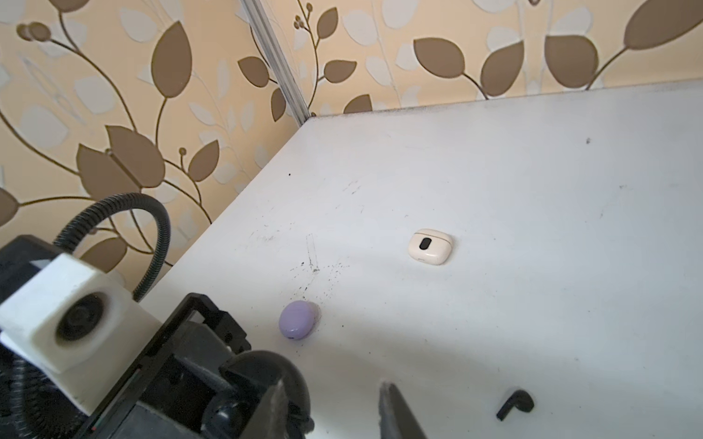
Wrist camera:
Give the depth of the spot at pixel [231, 46] relative to the camera.
[1] 2.057 m
[2] 0.759 m
[3] 1.249 m
-> 2
Which of the spot at pixel [286, 179] and the spot at pixel [402, 170] is the camera farther from?
[1] the spot at pixel [402, 170]
[2] the spot at pixel [286, 179]
-> 2
is the spot at pixel [612, 201] further away than 0.2 m from cam
[1] Yes
[2] No
-> 1
